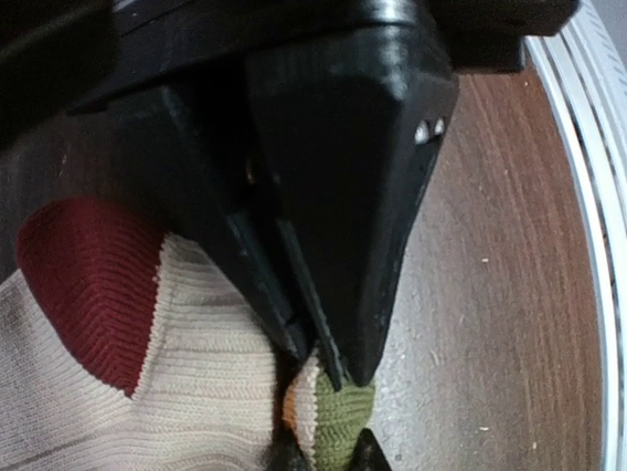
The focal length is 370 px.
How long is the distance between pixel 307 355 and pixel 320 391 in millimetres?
10

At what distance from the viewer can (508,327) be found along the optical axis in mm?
128

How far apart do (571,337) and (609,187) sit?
0.096 m

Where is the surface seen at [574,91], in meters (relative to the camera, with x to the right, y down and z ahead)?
(0.156, -0.089, 0.175)

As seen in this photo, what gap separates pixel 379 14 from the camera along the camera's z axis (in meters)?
0.034

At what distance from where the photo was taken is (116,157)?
10.5 centimetres

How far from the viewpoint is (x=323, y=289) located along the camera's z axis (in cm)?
6.5

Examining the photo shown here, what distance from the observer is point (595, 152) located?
0.168 m

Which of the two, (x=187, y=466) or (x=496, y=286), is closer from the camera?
(x=187, y=466)

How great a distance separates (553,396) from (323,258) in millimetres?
140

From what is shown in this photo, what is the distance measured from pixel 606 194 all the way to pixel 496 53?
0.519 feet

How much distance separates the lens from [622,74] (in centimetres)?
20.2

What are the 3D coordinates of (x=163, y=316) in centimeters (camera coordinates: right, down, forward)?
(-4.2, 2.2, 9.6)

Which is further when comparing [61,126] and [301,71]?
[61,126]

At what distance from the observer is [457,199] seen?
0.436ft

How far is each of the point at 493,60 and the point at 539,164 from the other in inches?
4.20

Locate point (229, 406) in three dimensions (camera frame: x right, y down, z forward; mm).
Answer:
(-23, 46, 91)

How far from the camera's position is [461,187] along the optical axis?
0.443 feet

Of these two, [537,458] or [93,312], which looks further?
[537,458]

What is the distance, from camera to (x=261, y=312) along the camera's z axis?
0.079m

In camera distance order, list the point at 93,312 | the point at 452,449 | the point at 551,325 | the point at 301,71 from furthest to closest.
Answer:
the point at 551,325 → the point at 452,449 → the point at 93,312 → the point at 301,71

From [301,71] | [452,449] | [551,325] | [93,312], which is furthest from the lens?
[551,325]

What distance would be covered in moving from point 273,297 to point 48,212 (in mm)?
69
